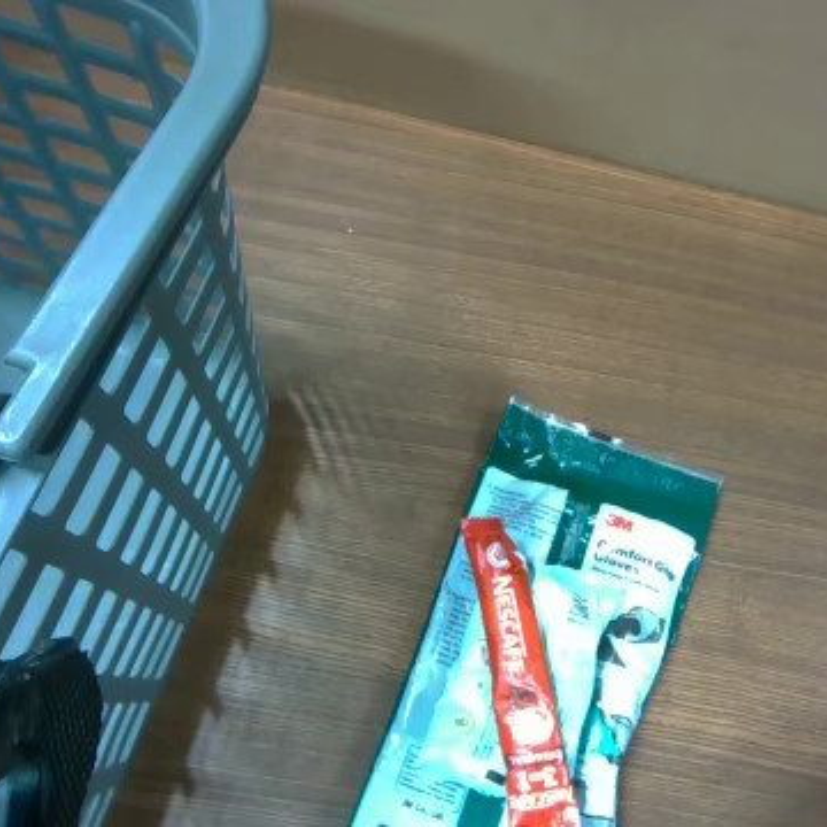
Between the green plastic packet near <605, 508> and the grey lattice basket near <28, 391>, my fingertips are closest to the grey lattice basket.
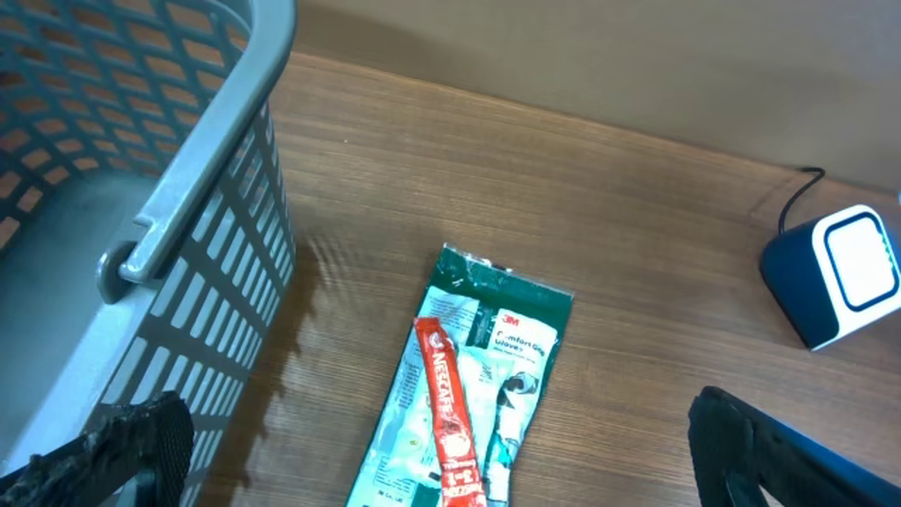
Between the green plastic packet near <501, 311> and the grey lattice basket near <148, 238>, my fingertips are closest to the grey lattice basket.
